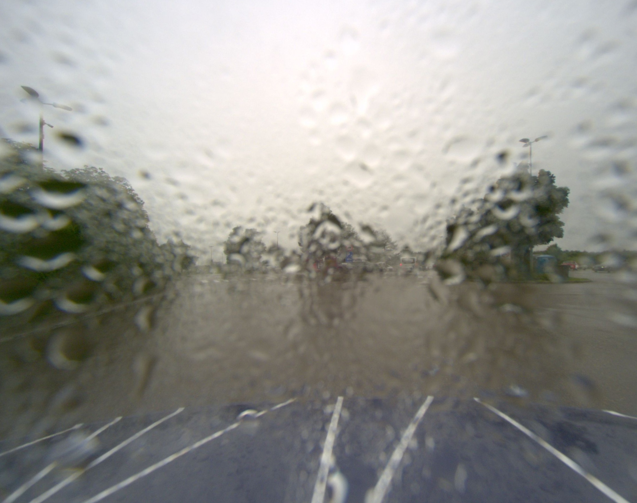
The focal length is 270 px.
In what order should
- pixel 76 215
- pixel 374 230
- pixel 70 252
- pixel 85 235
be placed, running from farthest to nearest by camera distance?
pixel 374 230
pixel 76 215
pixel 85 235
pixel 70 252

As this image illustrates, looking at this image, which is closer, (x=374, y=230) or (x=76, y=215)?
(x=76, y=215)

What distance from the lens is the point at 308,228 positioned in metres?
23.5

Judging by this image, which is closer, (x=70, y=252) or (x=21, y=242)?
(x=21, y=242)

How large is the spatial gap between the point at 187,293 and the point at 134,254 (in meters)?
3.23

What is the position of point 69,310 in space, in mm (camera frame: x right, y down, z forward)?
(-8378, 2046, 9762)

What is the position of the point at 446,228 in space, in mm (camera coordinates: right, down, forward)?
(13980, -2459, 27787)

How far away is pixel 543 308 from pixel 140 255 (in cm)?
1799

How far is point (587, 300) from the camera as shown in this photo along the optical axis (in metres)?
8.86

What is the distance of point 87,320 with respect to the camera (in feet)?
28.5

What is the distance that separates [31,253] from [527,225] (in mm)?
21723

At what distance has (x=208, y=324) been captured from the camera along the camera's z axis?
300 inches

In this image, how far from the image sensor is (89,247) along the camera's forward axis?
1101 cm

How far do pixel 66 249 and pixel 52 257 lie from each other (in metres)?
0.53

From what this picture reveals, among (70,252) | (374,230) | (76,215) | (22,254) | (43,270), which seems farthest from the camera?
(374,230)

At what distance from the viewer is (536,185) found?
14859 mm

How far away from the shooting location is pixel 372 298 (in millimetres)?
11448

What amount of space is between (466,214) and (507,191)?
37.0 ft

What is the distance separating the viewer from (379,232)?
7701 centimetres

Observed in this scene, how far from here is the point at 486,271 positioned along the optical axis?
2019cm

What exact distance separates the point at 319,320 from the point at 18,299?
27.0 feet

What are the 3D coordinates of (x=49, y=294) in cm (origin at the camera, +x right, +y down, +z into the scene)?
(-828, 136, 900)

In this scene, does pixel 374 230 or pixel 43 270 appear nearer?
pixel 43 270
